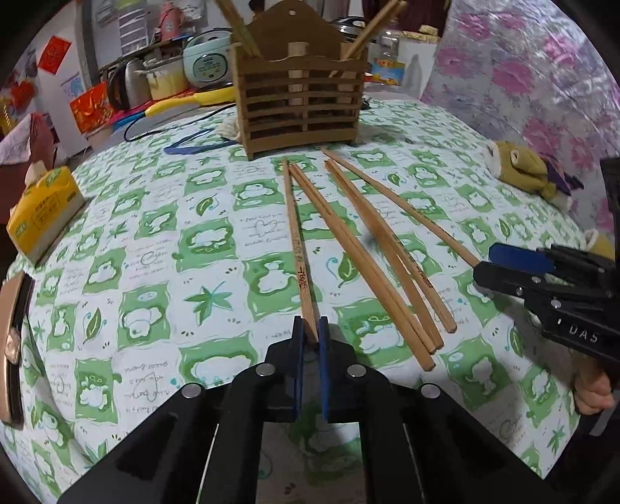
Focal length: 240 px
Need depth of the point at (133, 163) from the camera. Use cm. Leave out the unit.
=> 25.5
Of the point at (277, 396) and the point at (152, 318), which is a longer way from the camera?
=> point at (152, 318)
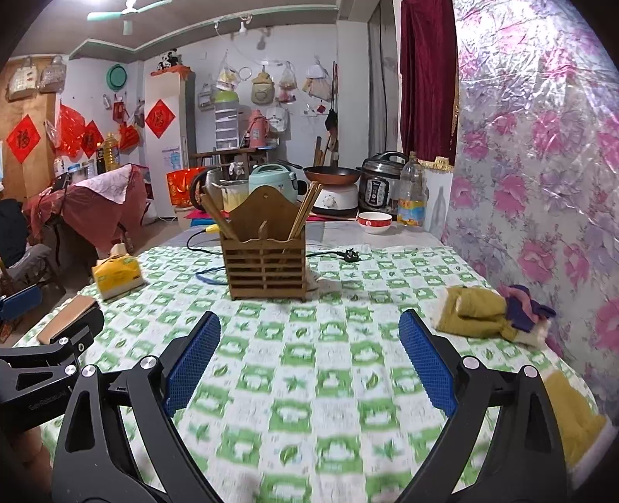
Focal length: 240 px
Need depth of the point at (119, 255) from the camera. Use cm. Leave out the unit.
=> 41.3
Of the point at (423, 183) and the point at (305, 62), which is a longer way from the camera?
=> point at (305, 62)
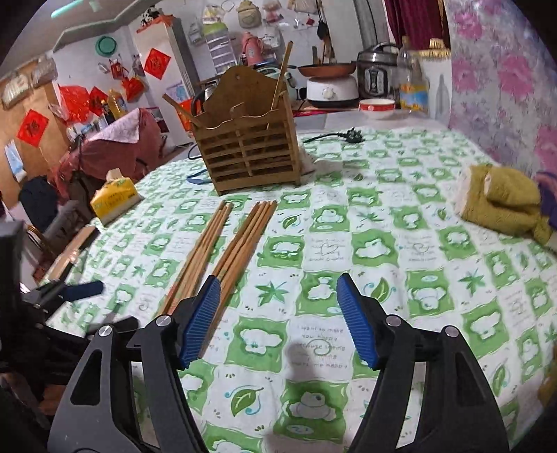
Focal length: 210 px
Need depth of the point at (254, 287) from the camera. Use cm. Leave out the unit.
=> 18.5
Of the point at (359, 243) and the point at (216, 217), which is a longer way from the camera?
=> point at (216, 217)
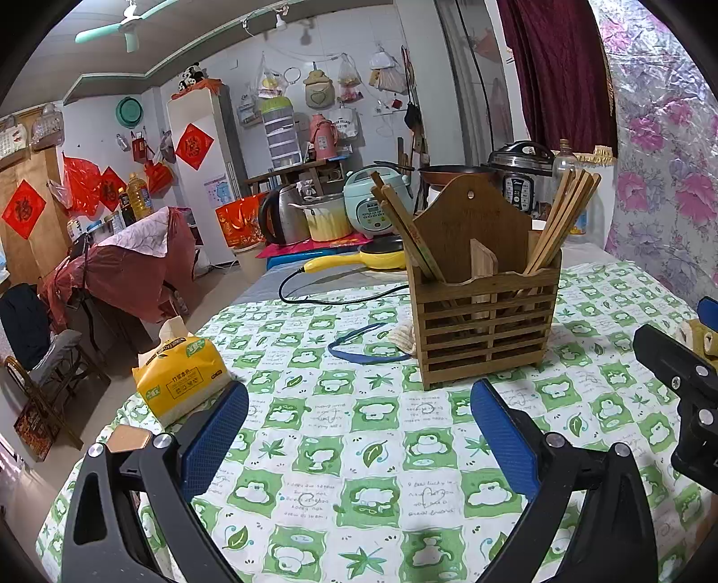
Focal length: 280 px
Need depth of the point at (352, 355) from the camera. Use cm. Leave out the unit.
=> 33.1
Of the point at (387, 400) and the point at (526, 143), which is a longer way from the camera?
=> point at (526, 143)
